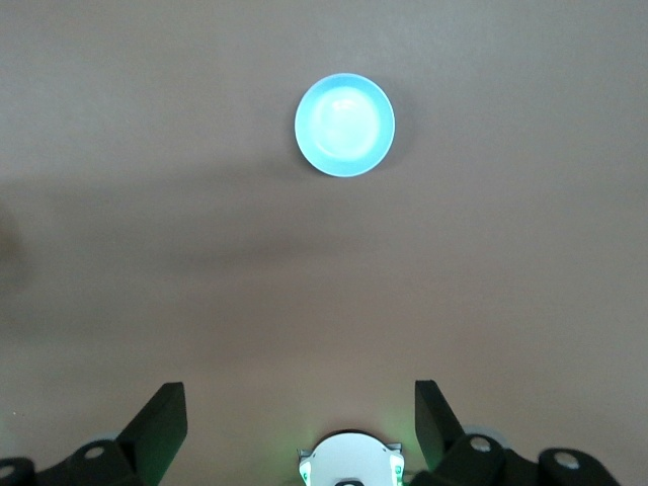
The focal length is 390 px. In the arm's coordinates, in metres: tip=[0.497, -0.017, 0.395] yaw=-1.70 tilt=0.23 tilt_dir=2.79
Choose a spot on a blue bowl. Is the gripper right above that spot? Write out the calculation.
Blue bowl: at (345, 126)
Going straight down, the gripper lands at: (330, 191)
Gap right in the picture: about 0.021 m
Gap up in the picture: about 0.086 m
Picture right, in the arm's axes = (cos(yaw), sin(yaw)) = (cos(-1.70), sin(-1.70)) = (-0.129, -0.992)
Picture up, in the arm's axes = (-sin(yaw), cos(yaw)) = (0.992, -0.129)
Move = gap right * picture right + gap up * picture up = 0.021 * (-0.129, -0.992) + 0.086 * (0.992, -0.129) = (0.083, -0.032) m
New position = tip + move = (0.497, -0.017) + (0.083, -0.032) = (0.580, -0.049) m
Length of the move = sqrt(0.083^2 + (-0.032)^2) = 0.089 m
Lined up (within 0.02 m)? 0.089 >= 0.02, so no
